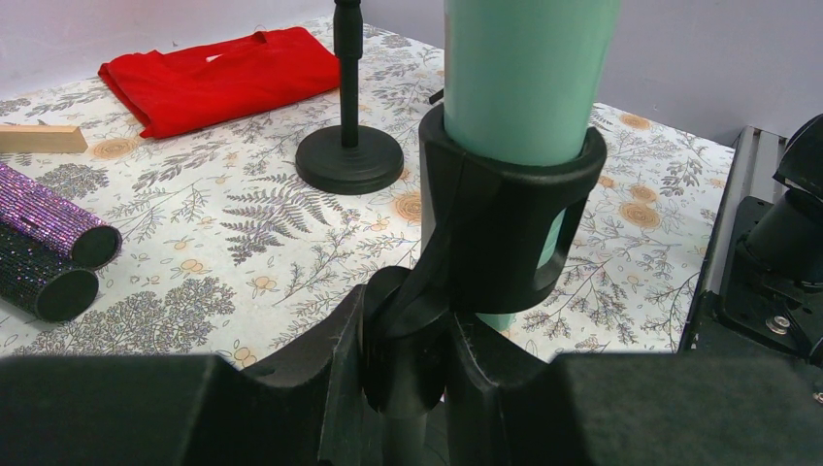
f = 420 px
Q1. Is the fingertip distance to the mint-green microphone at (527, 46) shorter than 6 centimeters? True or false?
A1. False.

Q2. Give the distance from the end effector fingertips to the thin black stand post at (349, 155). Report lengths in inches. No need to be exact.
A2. 11 inches.

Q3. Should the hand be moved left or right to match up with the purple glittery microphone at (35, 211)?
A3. Left.

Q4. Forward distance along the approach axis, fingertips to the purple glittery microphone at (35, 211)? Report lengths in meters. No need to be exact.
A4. 0.12 meters.

